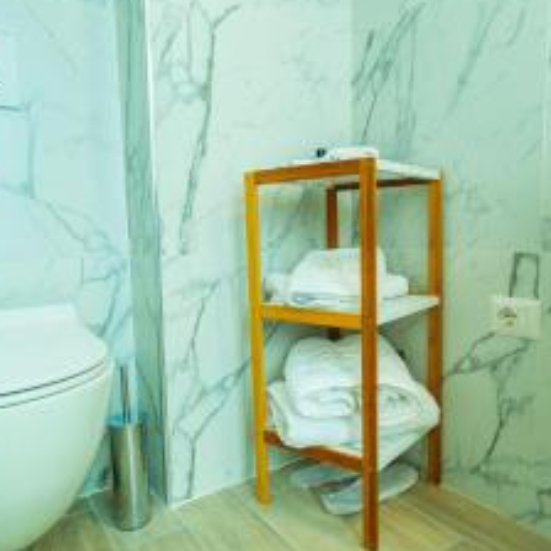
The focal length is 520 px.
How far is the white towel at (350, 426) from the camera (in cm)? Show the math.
Edge pixels: (268, 410), (439, 418)
Actual size ~ 31.7 cm
Size in the image = sqrt((439 - 268)**2 + (418 - 410)**2) = 171 px
Distance from the camera = focal length * actual size / size in the image = 520 * 31.7 / 171 = 96.4 cm
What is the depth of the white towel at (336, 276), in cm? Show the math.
Edge pixels: (287, 275), (386, 273)
Actual size ~ 18.9 cm
Size in the image = sqrt((386 - 287)**2 + (275 - 273)**2) = 99 px
Distance from the camera = focal length * actual size / size in the image = 520 * 18.9 / 99 = 99.3 cm
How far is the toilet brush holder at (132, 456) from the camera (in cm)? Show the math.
Edge pixels: (122, 362), (133, 530)
Actual size ~ 32.5 cm
Size in the image = sqrt((133 - 122)**2 + (530 - 362)**2) = 168 px
Distance from the camera = focal length * actual size / size in the image = 520 * 32.5 / 168 = 100.6 cm
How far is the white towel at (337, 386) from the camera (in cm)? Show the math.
Edge pixels: (282, 378), (430, 394)
Actual size ~ 27.7 cm
Size in the image = sqrt((430 - 282)**2 + (394 - 378)**2) = 149 px
Distance from the camera = focal length * actual size / size in the image = 520 * 27.7 / 149 = 96.7 cm
